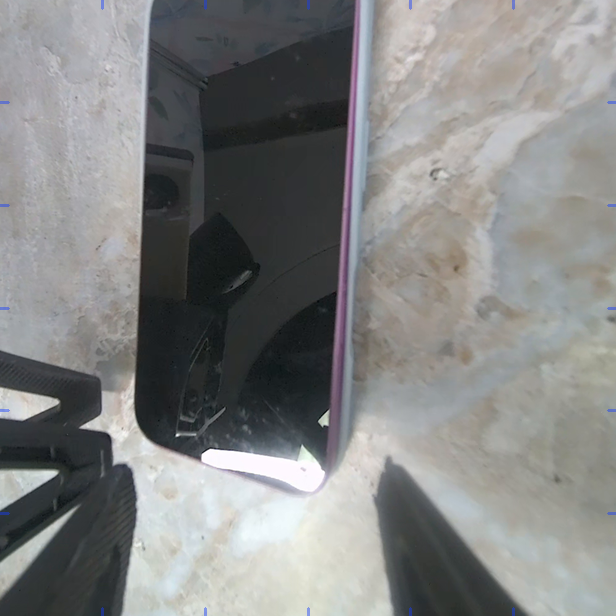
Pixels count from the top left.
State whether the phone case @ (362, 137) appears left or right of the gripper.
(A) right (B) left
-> A
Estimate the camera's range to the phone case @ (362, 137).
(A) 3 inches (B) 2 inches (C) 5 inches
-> C
